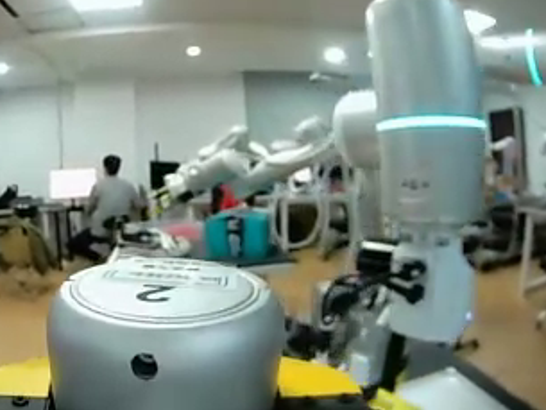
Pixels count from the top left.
Work out how far the spot at column 486, row 303 is from the camera's viewpoint.
[A] 5.23 metres
[B] 2.74 metres
[C] 9.97 metres
-> B
How far is the probe at pixel column 163, row 346 from where the picture was taken?
[A] 0.06 metres
[B] 0.03 metres
-> A
Could you estimate how far the spot at column 0, row 290 is from the camera?
[A] 4.81 metres
[B] 2.93 metres
-> B
If I'm looking through this camera, how far away is the spot at column 68, row 131?
[A] 4.17 metres
[B] 2.78 metres
-> A
closer one? the spot at column 314, row 95 / the spot at column 439, row 49
[A] the spot at column 439, row 49
[B] the spot at column 314, row 95
-> A
If I'm looking through this camera, how far away is the spot at column 162, row 47?
[A] 2.06 metres
[B] 3.85 metres
[C] 1.10 metres
-> B
